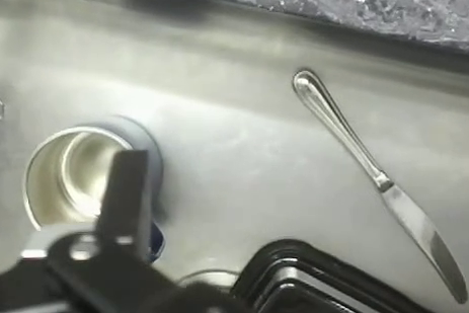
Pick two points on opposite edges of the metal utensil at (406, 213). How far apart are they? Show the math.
True span ≈ 22.5 cm
Opposite edges: (297, 72), (467, 291)
Span in the image = √((467 − 297)² + (291 − 72)²) = 277 px
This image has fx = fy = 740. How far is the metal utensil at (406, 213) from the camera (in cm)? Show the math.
Distance from the camera = focal length × true span ÷ span in the image = 740 × 22.5 ÷ 277 = 60.1 cm
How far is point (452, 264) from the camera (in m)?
0.602
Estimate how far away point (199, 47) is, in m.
0.607
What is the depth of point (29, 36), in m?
0.618
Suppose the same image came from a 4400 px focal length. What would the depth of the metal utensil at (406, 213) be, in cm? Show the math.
Distance from the camera = focal length × true span ÷ span in the image = 4400 × 22.5 ÷ 277 = 357.4 cm
